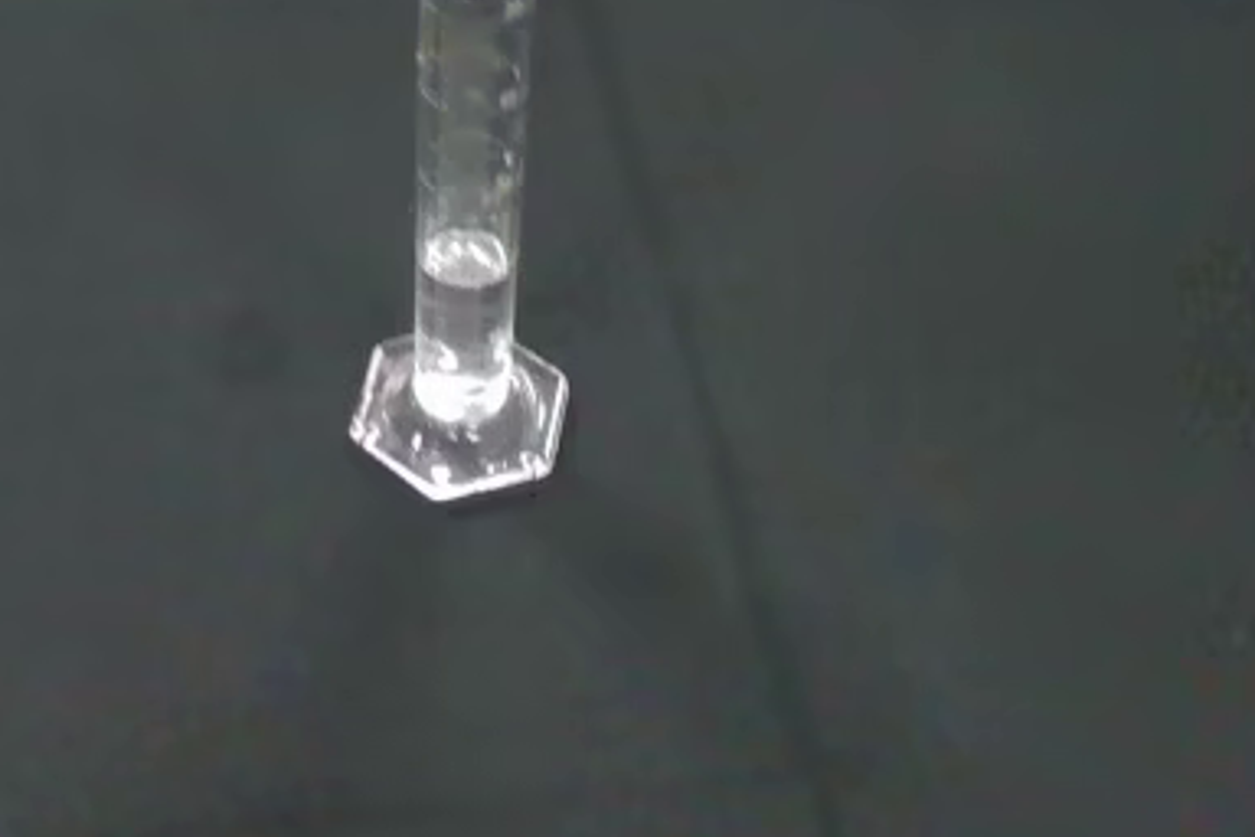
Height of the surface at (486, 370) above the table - 32 millimeters
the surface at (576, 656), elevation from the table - 0 millimeters
